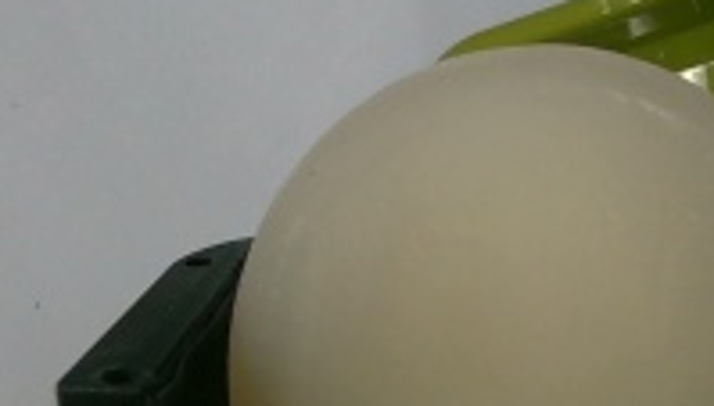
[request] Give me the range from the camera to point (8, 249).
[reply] The camera sees point (8, 249) at a depth of 8.3 inches.
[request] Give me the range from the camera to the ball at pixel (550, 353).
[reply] The camera sees the ball at pixel (550, 353) at a depth of 2.6 inches.
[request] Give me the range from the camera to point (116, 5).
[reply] The camera sees point (116, 5) at a depth of 8.3 inches.
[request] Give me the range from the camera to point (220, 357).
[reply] The camera sees point (220, 357) at a depth of 3.1 inches.
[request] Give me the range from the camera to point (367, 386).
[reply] The camera sees point (367, 386) at a depth of 2.8 inches.
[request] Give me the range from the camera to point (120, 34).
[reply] The camera sees point (120, 34) at a depth of 8.3 inches.
